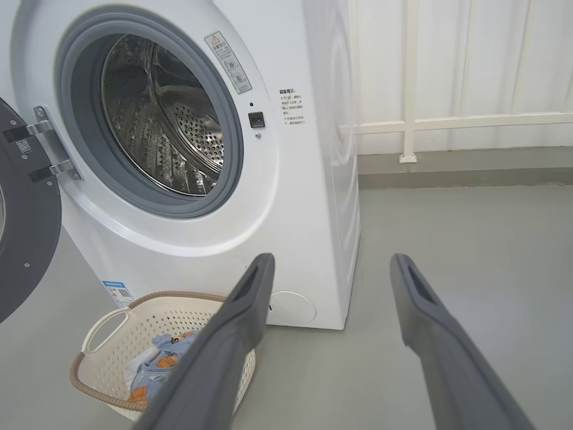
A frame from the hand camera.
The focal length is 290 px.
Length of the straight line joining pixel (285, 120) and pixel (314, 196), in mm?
117 millimetres
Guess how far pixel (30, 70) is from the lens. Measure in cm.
49.2 centimetres
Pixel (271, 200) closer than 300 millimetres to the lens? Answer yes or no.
No
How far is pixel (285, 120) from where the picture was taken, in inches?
15.7 inches
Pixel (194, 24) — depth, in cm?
38.8 centimetres
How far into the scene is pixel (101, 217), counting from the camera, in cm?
61.9 centimetres
